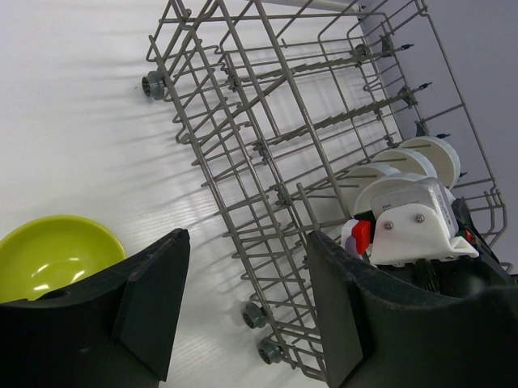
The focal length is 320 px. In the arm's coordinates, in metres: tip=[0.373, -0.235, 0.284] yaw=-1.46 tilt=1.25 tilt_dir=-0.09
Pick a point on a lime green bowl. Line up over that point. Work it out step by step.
Lime green bowl: pixel (54, 250)
Where the gripper would land: (139, 270)
Gap right in the image ≈ -0.086 m
Gap up in the image ≈ 0.012 m
Image right, in the arm's axes = (cos(yaw), sin(yaw)) = (cos(-1.46), sin(-1.46)) = (0.111, -0.994)
Image up, in the arm's axes = (-sin(yaw), cos(yaw)) = (0.994, 0.111)
Move = gap right × image right + gap up × image up = -0.086 × (0.111, -0.994) + 0.012 × (0.994, 0.111) = (0.002, 0.087) m
New position = tip + move = (0.373, -0.235) + (0.002, 0.087) = (0.375, -0.148) m
Length of the move = √(0.002² + 0.087²) = 0.087 m
Lined up already (within 0.02 m)? 0.087 ≥ 0.02, so no
